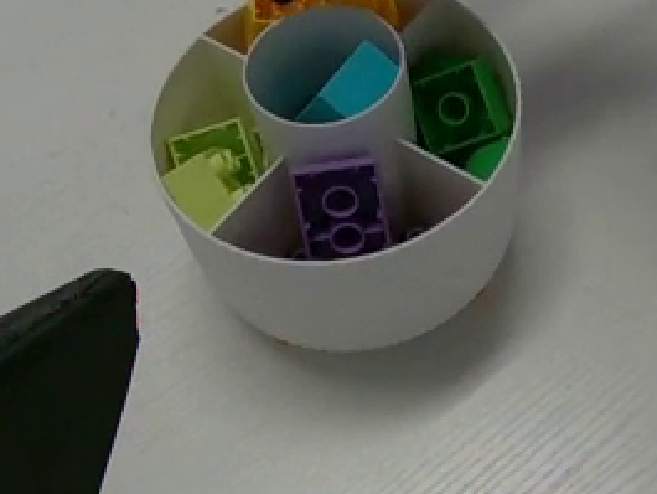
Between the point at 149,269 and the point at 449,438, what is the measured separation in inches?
6.54

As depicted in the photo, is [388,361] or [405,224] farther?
[388,361]

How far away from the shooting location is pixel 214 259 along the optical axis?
1.219ft

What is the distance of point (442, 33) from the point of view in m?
0.418

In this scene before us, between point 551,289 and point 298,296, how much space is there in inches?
5.06

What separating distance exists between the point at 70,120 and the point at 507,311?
260 mm

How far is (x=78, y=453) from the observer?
0.438 feet

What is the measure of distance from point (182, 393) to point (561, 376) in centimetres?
16.4

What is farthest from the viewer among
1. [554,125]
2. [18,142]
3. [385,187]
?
[18,142]

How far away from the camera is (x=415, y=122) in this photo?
39.6 centimetres

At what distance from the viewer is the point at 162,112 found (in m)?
0.409

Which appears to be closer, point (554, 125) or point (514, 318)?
point (514, 318)

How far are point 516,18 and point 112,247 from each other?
0.806ft

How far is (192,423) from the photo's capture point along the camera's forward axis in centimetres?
42.9

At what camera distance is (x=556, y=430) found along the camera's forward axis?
39.9 cm

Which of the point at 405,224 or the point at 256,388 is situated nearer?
the point at 405,224

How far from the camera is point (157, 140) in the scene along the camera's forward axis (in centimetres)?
40.2

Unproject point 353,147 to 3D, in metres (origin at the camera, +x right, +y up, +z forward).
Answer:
(0.010, 0.037, 0.361)

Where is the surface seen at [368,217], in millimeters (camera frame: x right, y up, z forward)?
(16, 12, 369)

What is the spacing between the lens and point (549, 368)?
0.414 meters

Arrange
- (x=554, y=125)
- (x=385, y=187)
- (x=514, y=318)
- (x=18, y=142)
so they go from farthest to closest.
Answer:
(x=18, y=142) → (x=554, y=125) → (x=514, y=318) → (x=385, y=187)

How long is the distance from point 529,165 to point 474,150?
89 mm

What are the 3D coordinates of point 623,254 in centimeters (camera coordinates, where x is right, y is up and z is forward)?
(13.5, -0.3, 43.7)
